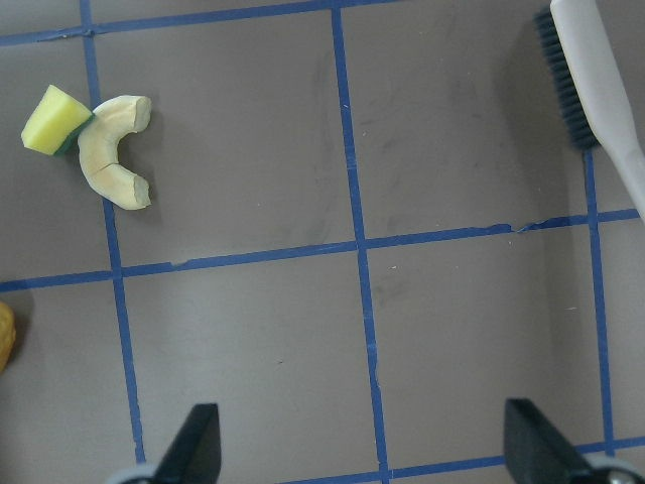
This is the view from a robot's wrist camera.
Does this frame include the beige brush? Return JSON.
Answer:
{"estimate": true}
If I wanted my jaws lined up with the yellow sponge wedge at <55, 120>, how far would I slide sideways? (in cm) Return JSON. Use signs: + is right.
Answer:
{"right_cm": -25.0}
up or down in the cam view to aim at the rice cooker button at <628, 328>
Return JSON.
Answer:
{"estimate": null}
